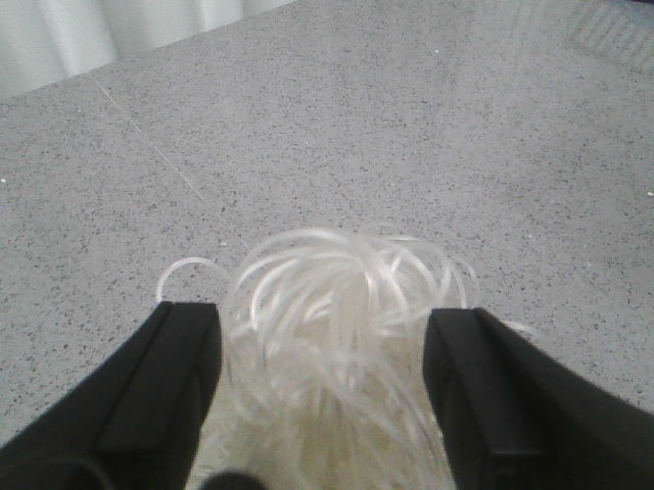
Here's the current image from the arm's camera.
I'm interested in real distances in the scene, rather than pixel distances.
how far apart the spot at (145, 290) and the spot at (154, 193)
79 millimetres
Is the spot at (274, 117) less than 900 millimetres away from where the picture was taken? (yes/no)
yes
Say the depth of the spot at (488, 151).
376 millimetres
